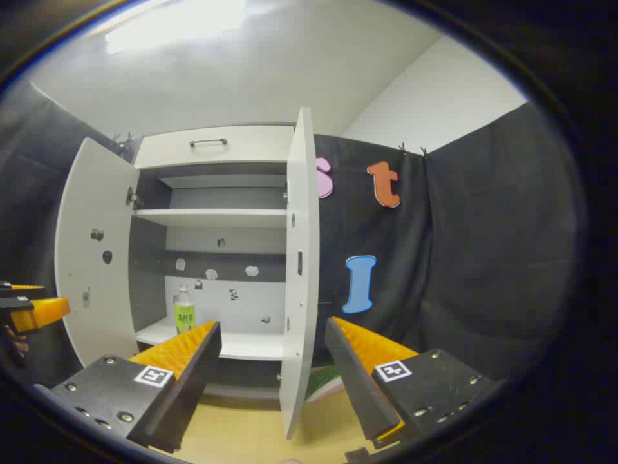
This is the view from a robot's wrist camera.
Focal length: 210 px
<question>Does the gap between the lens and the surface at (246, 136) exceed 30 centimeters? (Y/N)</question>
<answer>Y</answer>
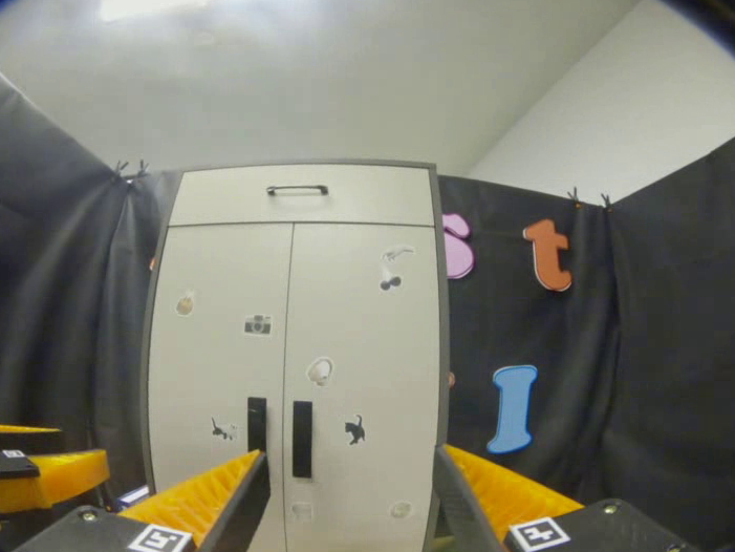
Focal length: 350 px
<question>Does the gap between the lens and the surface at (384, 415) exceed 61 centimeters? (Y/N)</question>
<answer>N</answer>
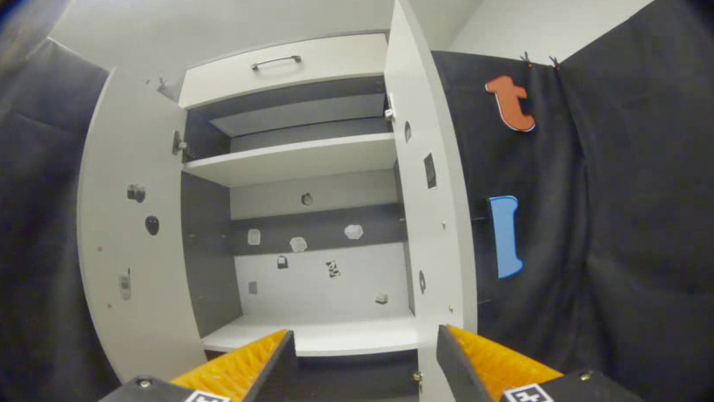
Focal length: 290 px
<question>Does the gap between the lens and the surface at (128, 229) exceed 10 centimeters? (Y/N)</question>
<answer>Y</answer>
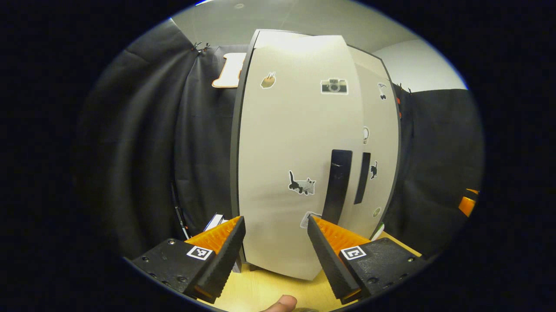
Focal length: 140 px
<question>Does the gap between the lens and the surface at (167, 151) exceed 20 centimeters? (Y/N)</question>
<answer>Y</answer>
